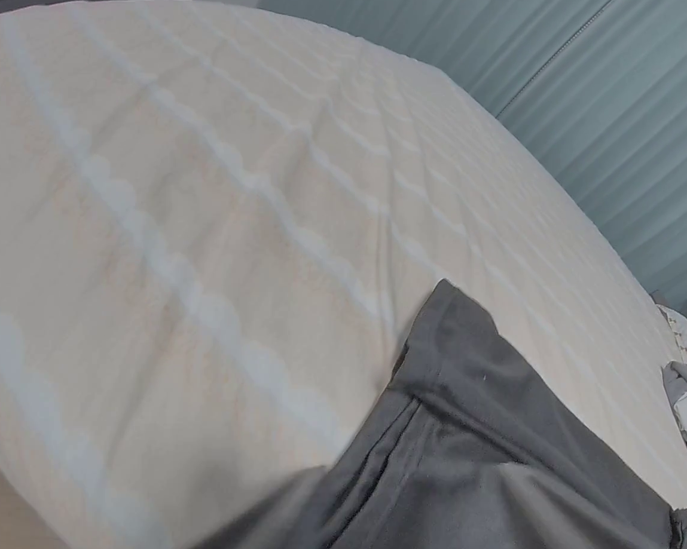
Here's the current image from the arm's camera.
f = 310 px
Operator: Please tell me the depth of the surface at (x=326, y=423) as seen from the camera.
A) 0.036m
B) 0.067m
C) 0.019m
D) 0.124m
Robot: D
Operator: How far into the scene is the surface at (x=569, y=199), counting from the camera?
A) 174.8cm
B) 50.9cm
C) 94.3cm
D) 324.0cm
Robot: C
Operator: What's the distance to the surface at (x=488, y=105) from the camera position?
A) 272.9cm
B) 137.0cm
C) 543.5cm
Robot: B
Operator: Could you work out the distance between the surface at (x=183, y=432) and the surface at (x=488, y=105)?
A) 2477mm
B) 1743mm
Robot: B
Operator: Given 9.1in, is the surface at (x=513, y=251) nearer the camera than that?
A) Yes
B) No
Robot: B
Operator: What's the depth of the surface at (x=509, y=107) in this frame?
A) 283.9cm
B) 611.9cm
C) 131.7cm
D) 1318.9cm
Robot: C
